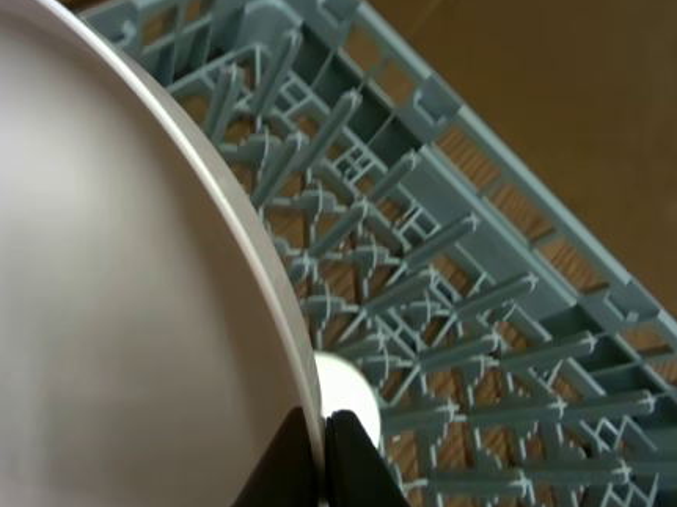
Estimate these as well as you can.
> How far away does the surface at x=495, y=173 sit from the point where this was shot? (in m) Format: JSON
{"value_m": 0.352}
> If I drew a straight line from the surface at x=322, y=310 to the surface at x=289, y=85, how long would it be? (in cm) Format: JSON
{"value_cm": 18.0}
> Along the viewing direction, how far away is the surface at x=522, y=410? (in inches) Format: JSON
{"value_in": 12.2}
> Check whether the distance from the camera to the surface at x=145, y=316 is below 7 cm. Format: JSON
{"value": false}
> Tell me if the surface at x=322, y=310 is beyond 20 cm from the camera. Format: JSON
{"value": true}
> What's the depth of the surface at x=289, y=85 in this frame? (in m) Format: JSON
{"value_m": 0.388}
